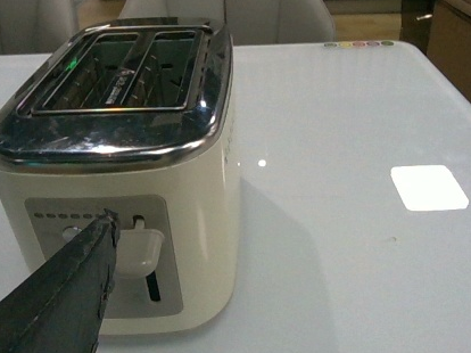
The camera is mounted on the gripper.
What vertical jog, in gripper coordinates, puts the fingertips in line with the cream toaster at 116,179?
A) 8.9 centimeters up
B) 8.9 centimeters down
B) 8.9 centimeters down

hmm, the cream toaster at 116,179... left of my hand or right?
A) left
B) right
A) left

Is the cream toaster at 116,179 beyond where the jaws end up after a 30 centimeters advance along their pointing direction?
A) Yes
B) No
B) No

